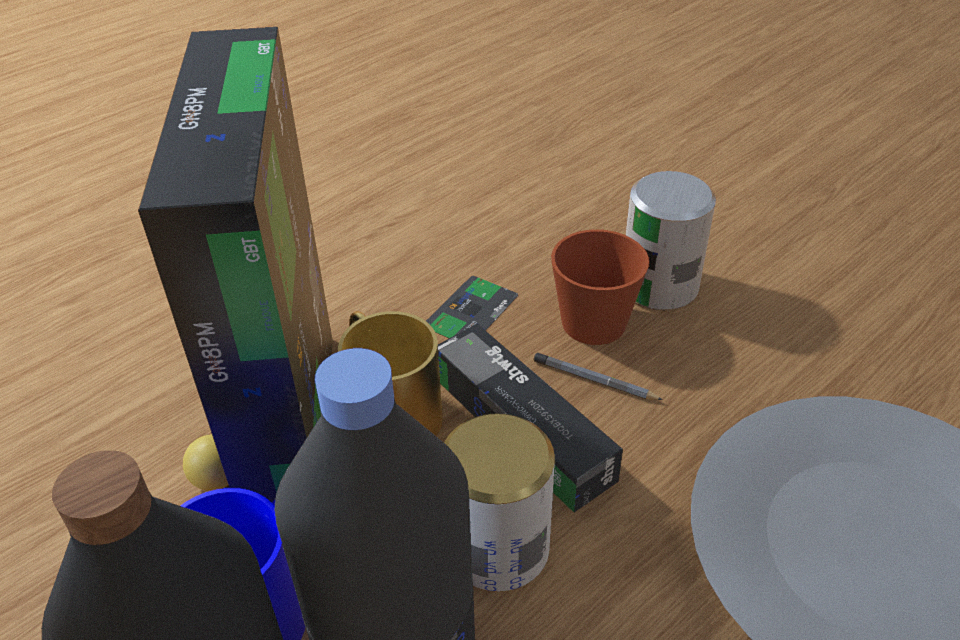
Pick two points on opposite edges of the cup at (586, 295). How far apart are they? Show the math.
Real size ≈ 10.2 cm
Edge pixels: (571, 337), (610, 231)
Size in pixels = √((610 - 571)² + (337 - 231)²) = 113 px
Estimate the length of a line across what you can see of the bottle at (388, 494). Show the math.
Real size ≈ 8.5 cm
Edge pixels: (275, 500), (468, 491)
Size in pixels = √((468 - 275)² + (500 - 491)²) = 193 px
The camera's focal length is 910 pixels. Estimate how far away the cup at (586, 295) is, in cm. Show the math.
Depth = focal length · real size / size in pixels = 910 · 10.2 / 113 = 82.1 cm
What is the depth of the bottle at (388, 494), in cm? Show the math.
Depth = focal length · real size / size in pixels = 910 · 8.5 / 193 = 40.1 cm
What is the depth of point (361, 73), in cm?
120.5
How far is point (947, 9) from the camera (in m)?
1.319
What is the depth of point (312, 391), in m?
0.652
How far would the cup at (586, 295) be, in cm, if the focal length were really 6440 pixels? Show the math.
Depth = focal length · real size / size in pixels = 6440 · 10.2 / 113 = 581.3 cm
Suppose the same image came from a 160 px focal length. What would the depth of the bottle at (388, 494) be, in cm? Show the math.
Depth = focal length · real size / size in pixels = 160 · 8.5 / 193 = 7.0 cm
